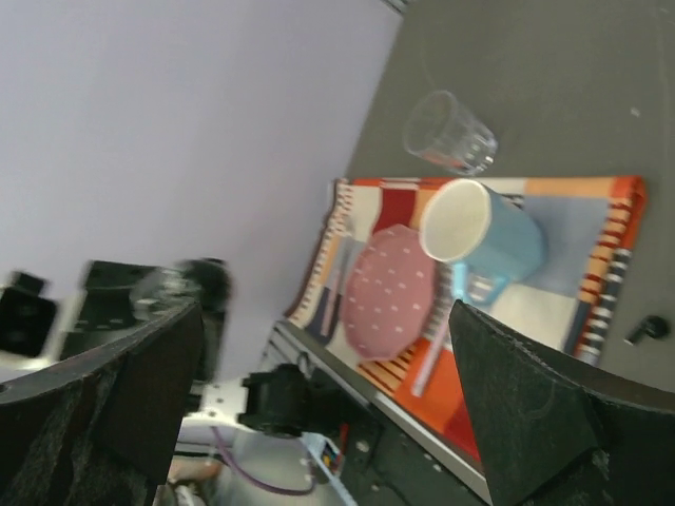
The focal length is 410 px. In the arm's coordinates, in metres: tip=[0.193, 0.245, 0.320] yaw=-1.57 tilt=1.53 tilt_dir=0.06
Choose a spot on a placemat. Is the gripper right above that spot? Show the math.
Placemat: pixel (561, 308)
Where the gripper would land: (669, 429)
Offset right in the picture ≈ -0.040 m
Offset up in the picture ≈ 0.114 m
Picture right, in the arm's axes = (cos(yaw), sin(yaw)) = (cos(-1.57), sin(-1.57)) = (0.001, -1.000)
Picture up, in the arm's axes = (-sin(yaw), cos(yaw)) = (1.000, 0.001)
Move = offset right × picture right + offset up × picture up = -0.040 × (0.001, -1.000) + 0.114 × (1.000, 0.001) = (0.114, 0.040) m
Target = tip + move = (0.193, 0.245) + (0.114, 0.040) = (0.307, 0.285) m
Distance to move = √(0.114² + 0.040²) = 0.121 m
Lined up (within 0.02 m)? 0.121 ≥ 0.02, so no
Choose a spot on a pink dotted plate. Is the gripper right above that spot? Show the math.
Pink dotted plate: pixel (387, 300)
Where the gripper would land: (669, 429)
Offset right in the picture ≈ -0.261 m
Offset up in the picture ≈ 0.219 m
Picture right, in the arm's axes = (cos(yaw), sin(yaw)) = (cos(-1.57), sin(-1.57)) = (0.001, -1.000)
Picture up, in the arm's axes = (-sin(yaw), cos(yaw)) = (1.000, 0.001)
Move = offset right × picture right + offset up × picture up = -0.261 × (0.001, -1.000) + 0.219 × (1.000, 0.001) = (0.219, 0.261) m
Target = tip + move = (0.193, 0.245) + (0.219, 0.261) = (0.412, 0.506) m
Distance to move = √(0.219² + 0.261²) = 0.341 m
Lined up (within 0.02 m)? 0.341 ≥ 0.02, so no
